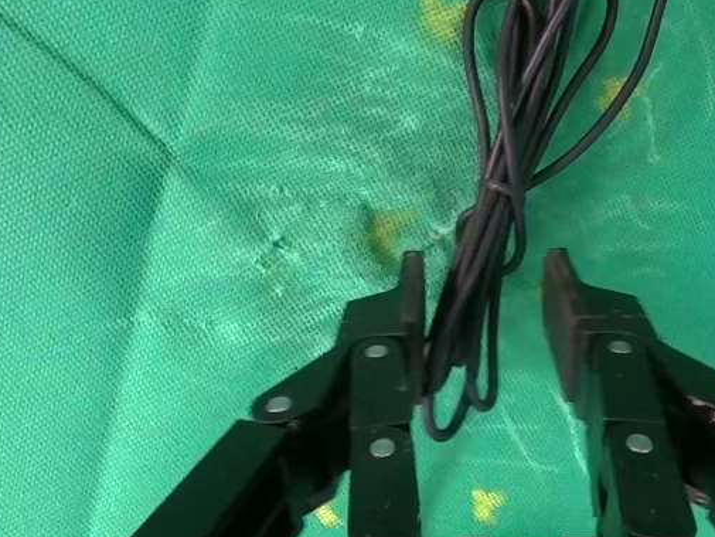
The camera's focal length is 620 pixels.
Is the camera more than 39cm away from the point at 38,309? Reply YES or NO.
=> NO.
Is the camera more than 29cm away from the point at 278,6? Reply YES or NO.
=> NO.
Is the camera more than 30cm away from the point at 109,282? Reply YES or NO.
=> NO.
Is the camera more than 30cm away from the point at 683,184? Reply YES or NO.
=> NO.
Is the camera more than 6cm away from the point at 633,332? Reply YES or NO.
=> YES.
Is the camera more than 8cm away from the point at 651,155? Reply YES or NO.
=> YES.
